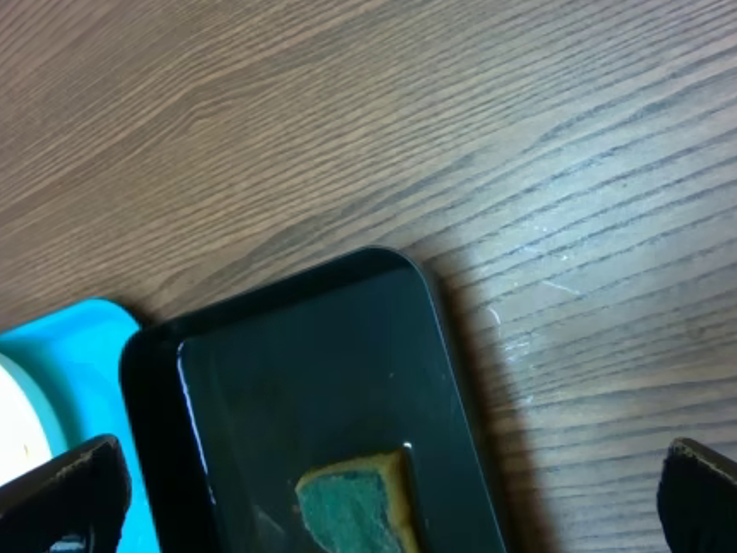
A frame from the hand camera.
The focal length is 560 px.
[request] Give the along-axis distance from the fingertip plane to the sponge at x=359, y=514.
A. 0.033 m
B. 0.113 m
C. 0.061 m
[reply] B.
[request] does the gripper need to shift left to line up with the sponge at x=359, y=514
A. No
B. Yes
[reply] B.
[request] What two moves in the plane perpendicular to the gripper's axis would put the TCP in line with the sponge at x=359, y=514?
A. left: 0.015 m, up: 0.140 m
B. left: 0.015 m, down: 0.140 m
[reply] B.
